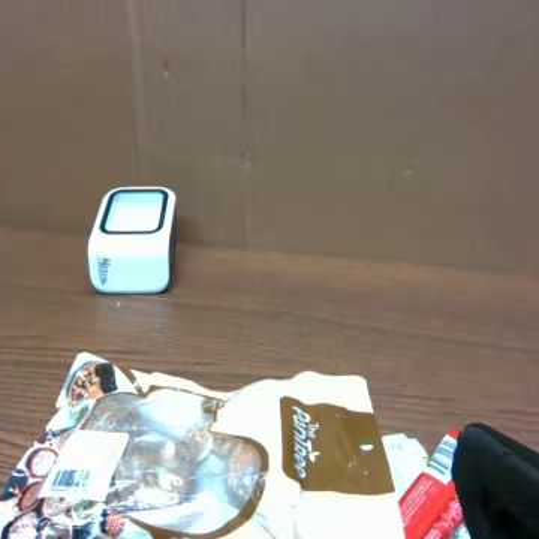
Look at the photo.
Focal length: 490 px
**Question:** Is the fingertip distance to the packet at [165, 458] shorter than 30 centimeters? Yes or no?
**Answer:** yes

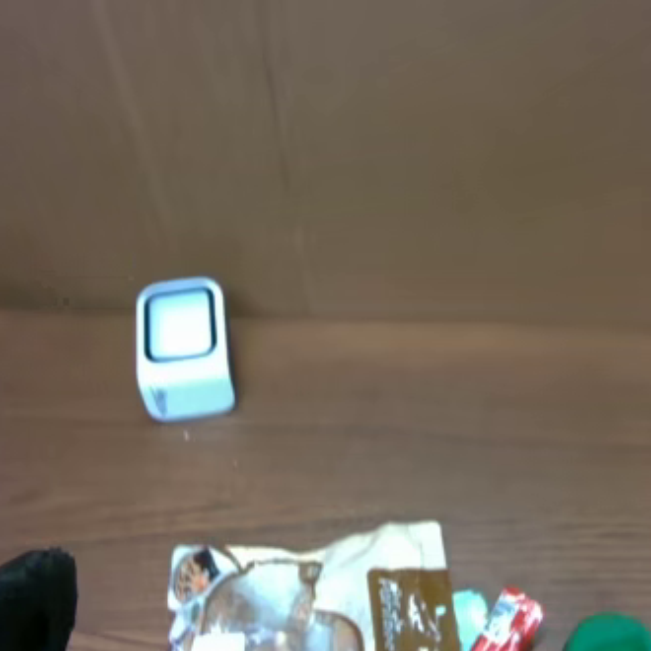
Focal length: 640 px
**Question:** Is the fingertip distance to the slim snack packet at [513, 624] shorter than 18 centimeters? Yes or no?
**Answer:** no

